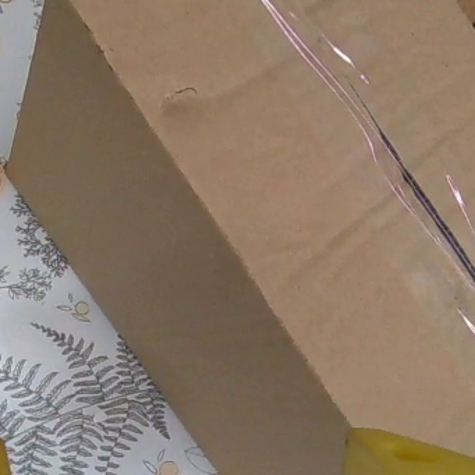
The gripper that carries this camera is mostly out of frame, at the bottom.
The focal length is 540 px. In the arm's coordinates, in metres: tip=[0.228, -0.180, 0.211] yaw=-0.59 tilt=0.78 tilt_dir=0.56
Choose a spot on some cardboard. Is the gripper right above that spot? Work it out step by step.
Cardboard: pixel (223, 208)
Where the gripper would land: (23, 418)
Offset right in the picture ≈ 0.029 m
Offset up in the picture ≈ 0.061 m
Picture right, in the arm's axes = (cos(yaw), sin(yaw)) = (cos(-0.59), sin(-0.59)) = (0.831, -0.556)
Picture up, in the arm's axes = (-sin(yaw), cos(yaw)) = (0.556, 0.831)
Move = offset right * picture right + offset up * picture up = 0.029 * (0.831, -0.556) + 0.061 * (0.556, 0.831) = (0.058, 0.035) m
Goal = tip + move = (0.228, -0.180) + (0.058, 0.035) = (0.286, -0.145) m
Distance to move = sqrt(0.058^2 + 0.035^2) = 0.068 m
Lined up (within 0.02 m)? 0.068 >= 0.02, so no
